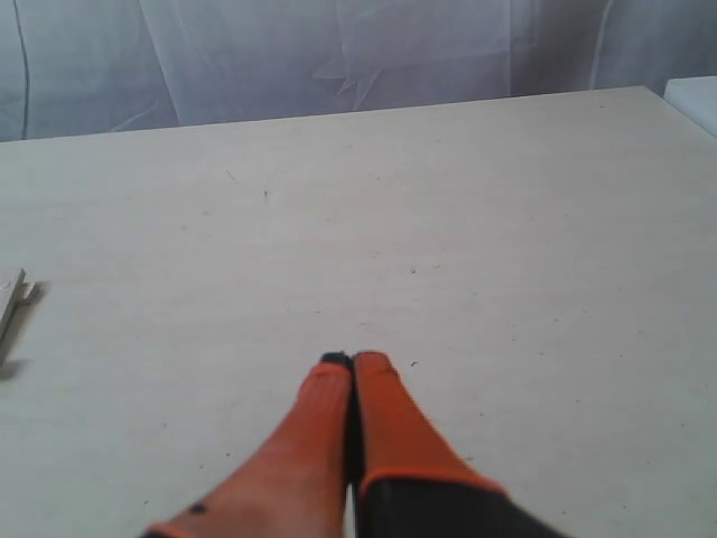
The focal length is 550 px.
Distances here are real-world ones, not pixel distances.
**Straight-line distance, pixel 326,333 to pixel 159,28?**
0.546 m

**Camera-wise, pixel 159,28 or pixel 564,268, which is closer?**
pixel 564,268

**hey which is further back, pixel 173,136 or pixel 335,337**
pixel 173,136

**I'm wondering how far pixel 538,332 is from pixel 173,136.**
0.490 m

**In three-dimensional space, how far apart are pixel 546,318 and pixel 335,337?**
0.139 m

